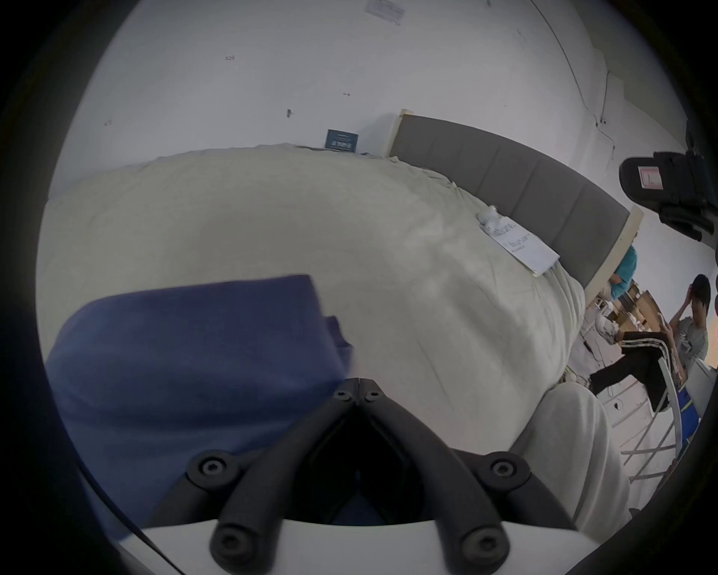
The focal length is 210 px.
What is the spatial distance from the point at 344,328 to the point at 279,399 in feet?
0.264

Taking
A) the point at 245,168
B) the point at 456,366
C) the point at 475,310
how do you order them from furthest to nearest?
the point at 245,168 → the point at 475,310 → the point at 456,366

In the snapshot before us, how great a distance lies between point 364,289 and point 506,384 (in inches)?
7.05

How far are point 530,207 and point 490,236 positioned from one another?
0.706ft

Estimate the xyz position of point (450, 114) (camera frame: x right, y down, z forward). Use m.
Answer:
(0.629, -1.210, 1.064)

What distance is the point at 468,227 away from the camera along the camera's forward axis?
45.4cm

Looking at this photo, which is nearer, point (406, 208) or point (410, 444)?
point (410, 444)

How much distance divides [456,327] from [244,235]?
0.852 feet

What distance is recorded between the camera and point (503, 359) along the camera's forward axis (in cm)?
19.1

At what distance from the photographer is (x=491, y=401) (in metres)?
0.151

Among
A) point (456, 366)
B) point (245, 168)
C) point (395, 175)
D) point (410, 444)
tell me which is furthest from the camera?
point (395, 175)

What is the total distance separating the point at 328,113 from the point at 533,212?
1.025 metres

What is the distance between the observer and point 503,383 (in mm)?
168

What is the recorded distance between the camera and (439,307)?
22.2cm

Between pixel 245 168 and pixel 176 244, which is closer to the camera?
pixel 176 244

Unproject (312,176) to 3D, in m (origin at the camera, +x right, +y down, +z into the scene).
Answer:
(-0.108, -0.253, 0.432)

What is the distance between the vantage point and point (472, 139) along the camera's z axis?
60.2cm

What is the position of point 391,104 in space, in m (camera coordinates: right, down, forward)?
(0.181, -1.056, 0.911)

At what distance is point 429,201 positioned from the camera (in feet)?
1.637

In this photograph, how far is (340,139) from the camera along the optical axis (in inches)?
38.12

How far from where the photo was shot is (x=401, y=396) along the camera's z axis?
0.140 m

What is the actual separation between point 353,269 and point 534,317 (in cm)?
30.3

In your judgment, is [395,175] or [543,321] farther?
[395,175]
